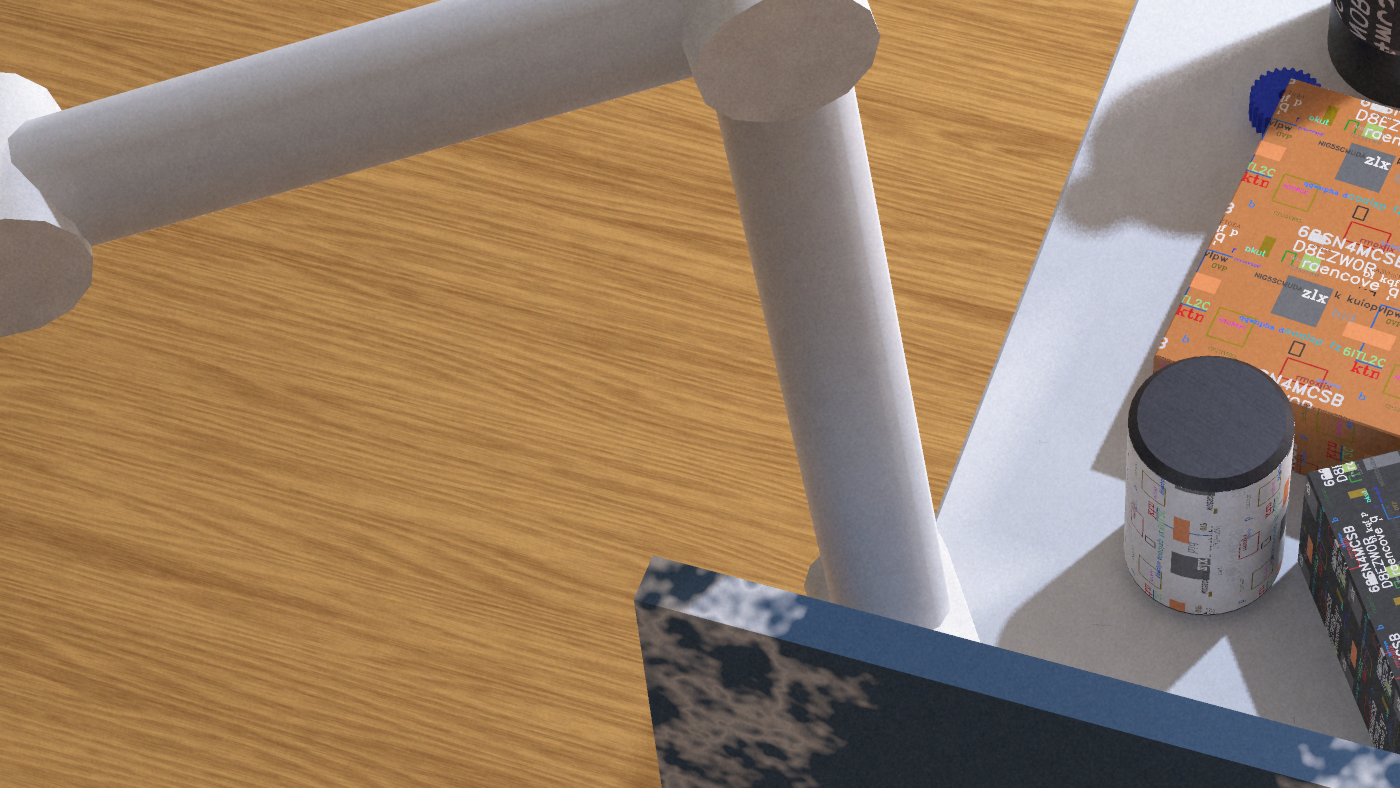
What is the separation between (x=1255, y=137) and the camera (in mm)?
2025

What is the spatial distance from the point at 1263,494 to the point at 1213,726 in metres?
0.395

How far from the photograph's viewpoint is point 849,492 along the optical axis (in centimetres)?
150.8

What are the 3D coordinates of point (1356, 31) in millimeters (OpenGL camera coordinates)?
(327, 180, -2005)

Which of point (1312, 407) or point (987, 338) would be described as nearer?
point (1312, 407)

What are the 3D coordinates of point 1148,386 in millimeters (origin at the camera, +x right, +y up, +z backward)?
(201, 3, -1806)

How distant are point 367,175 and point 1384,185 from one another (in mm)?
1116

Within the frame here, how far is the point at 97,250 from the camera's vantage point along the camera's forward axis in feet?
9.407

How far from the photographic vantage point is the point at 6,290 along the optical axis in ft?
4.411

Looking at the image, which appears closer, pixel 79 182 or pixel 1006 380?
pixel 79 182

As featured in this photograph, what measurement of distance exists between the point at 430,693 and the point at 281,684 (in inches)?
3.91

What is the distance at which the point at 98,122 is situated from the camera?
4.363 ft

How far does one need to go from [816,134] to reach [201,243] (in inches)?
62.29

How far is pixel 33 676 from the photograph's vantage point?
2.661m

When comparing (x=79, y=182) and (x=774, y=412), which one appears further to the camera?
(x=774, y=412)

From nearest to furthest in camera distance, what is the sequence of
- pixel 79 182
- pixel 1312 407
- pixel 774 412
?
pixel 79 182, pixel 1312 407, pixel 774 412

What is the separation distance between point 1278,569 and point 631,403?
0.949 m

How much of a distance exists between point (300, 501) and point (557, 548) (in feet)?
0.596

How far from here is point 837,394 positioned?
1.453 m

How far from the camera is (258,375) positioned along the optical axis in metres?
2.793

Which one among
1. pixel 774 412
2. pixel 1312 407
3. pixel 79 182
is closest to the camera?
pixel 79 182

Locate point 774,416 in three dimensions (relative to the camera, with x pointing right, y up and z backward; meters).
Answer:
(0.051, -0.015, -2.743)

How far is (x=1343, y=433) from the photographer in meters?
1.863
